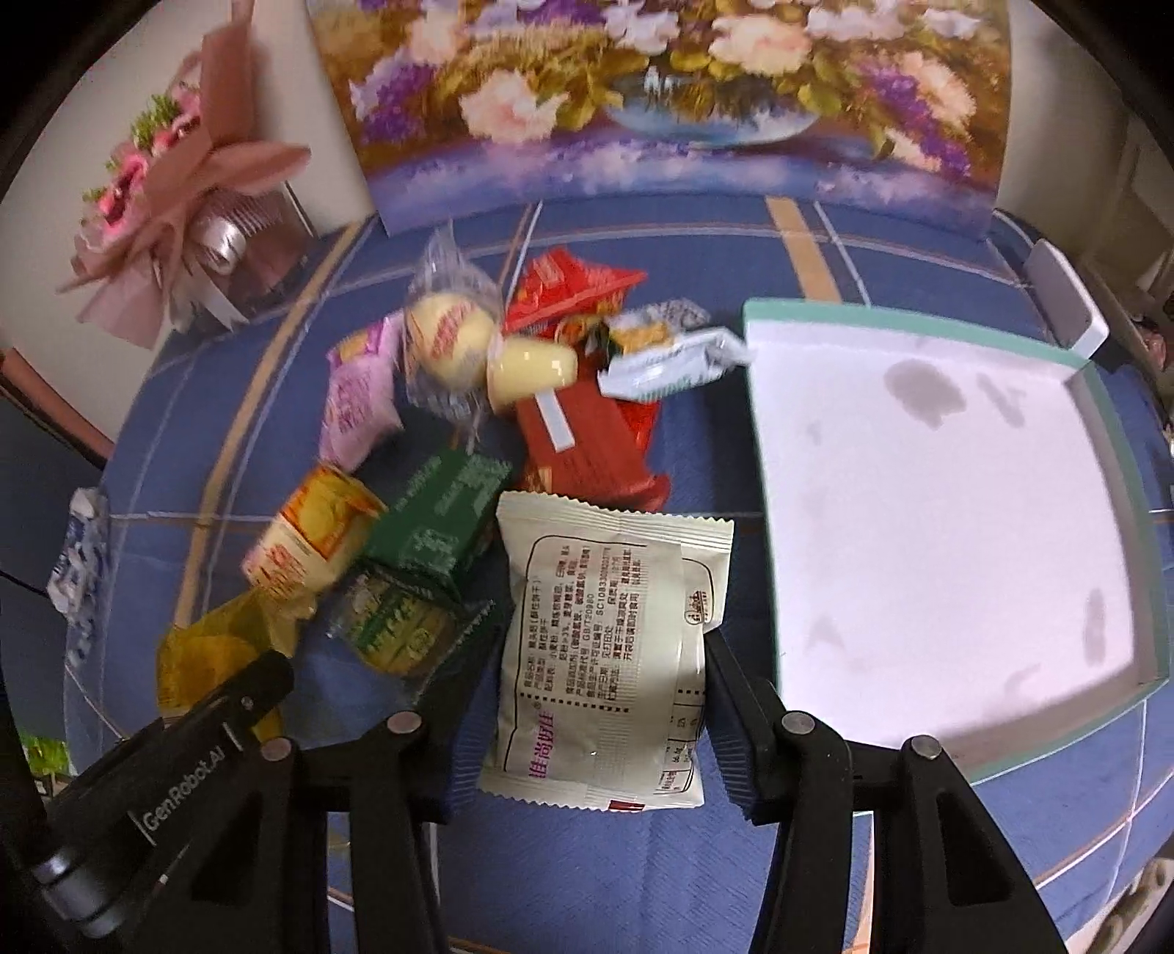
1. Which is the closer of the two, the flat cream packet or the red pack @ (580, 448)?
The flat cream packet.
2. Confirm or deny: the flat cream packet is wider than 1 in. Yes or no?
Yes.
3. For this image, determine the depth of the green box-like pack @ (441, 522).
6.7 in.
4. For this image, determine the depth of the whole shallow box.
6.7 in.
